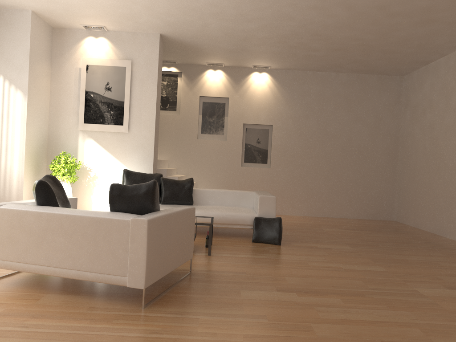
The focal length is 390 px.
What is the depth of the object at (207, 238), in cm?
579.4
